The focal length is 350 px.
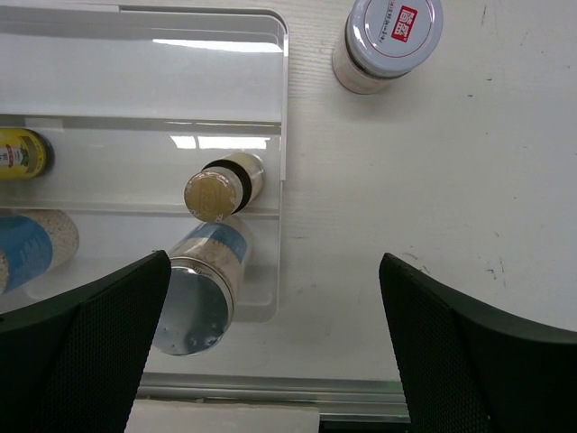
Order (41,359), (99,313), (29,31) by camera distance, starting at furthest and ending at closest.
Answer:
1. (29,31)
2. (99,313)
3. (41,359)

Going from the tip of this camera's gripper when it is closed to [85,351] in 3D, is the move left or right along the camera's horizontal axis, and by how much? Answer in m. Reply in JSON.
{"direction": "left", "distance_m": 0.045}

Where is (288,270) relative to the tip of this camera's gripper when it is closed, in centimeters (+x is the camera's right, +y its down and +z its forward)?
(0.7, 3.2, 20.9)

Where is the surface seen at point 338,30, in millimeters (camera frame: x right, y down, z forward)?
(45, -172, 315)

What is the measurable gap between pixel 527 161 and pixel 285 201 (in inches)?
9.36

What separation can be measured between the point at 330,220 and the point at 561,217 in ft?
0.758

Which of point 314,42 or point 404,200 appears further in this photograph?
point 404,200

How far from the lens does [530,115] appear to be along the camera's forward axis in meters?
0.330

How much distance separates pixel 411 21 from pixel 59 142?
31.5 cm

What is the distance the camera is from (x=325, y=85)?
324 mm

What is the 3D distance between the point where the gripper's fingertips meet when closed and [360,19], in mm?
176

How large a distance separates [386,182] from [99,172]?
274 millimetres

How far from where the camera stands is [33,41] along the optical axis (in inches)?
12.12

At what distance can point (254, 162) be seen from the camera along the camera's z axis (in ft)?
0.973

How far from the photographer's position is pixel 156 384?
384 millimetres

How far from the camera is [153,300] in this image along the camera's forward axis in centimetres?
13.3

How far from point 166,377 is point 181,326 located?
0.729ft

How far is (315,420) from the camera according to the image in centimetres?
38.5

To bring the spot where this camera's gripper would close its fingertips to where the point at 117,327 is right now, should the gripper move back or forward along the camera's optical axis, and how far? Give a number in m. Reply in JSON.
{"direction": "back", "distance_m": 0.044}

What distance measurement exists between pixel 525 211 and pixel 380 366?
8.54 inches

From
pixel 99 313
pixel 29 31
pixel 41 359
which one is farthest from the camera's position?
pixel 29 31

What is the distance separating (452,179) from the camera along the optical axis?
341 millimetres

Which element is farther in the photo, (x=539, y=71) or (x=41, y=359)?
(x=539, y=71)

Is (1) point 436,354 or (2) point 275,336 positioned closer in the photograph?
(1) point 436,354

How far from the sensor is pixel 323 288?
36.2cm

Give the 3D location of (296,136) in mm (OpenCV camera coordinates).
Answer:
(7, -80, 333)

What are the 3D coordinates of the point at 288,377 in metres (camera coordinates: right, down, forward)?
(-0.001, 0.168, 0.381)
